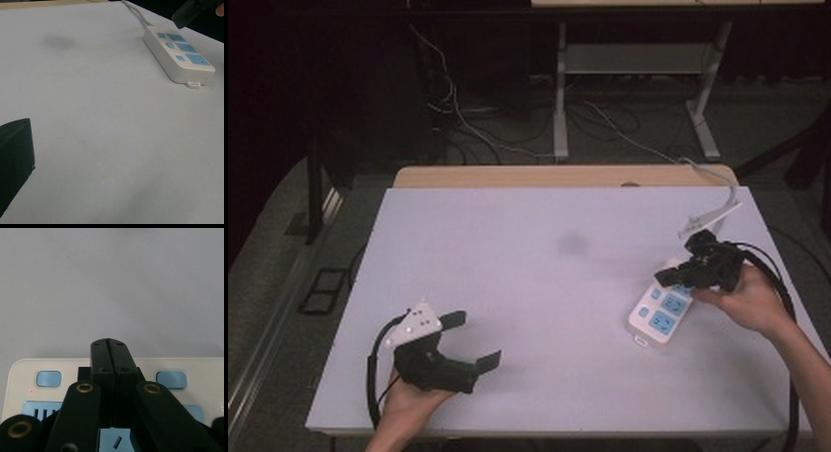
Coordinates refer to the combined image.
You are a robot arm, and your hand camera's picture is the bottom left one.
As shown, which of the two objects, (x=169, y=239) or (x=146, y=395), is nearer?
(x=146, y=395)

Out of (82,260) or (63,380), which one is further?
(82,260)

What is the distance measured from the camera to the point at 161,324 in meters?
0.179

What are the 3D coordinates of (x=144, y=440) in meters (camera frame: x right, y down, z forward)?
(0.010, 0.032, 0.066)

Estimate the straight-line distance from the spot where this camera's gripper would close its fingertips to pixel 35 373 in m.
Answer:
0.059

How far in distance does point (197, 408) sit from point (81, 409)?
94mm

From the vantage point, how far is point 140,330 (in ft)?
0.584

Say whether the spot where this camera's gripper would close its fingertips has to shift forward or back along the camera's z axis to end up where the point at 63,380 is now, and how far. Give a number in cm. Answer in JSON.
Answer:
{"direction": "forward", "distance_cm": 2.5}

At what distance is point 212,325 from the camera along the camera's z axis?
0.176 metres

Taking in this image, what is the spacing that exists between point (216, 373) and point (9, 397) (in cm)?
13.9

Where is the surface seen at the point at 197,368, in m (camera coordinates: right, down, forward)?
(0.054, 0.018, 0.138)

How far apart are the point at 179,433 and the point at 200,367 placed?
0.093 m

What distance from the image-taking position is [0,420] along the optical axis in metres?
0.158

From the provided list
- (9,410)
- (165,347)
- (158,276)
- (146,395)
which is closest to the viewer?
(146,395)

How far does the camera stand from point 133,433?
7.5 centimetres

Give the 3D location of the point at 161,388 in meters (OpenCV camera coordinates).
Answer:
(0.017, 0.017, 0.075)

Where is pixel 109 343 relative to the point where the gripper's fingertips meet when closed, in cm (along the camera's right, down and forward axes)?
(0.5, -0.7, -0.6)

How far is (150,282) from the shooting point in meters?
0.193

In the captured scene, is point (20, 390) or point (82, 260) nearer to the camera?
point (20, 390)

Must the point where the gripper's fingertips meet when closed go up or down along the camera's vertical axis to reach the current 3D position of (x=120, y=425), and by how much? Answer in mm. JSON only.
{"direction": "down", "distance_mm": 24}

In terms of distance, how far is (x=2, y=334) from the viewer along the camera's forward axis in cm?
18.3

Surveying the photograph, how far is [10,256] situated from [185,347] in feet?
0.664

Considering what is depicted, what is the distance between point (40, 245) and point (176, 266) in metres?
0.145

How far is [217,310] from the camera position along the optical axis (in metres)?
0.180

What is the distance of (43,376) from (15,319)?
8.0 cm

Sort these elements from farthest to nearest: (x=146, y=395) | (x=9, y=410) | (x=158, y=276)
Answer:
(x=158, y=276), (x=9, y=410), (x=146, y=395)

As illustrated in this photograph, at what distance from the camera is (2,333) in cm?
18.3
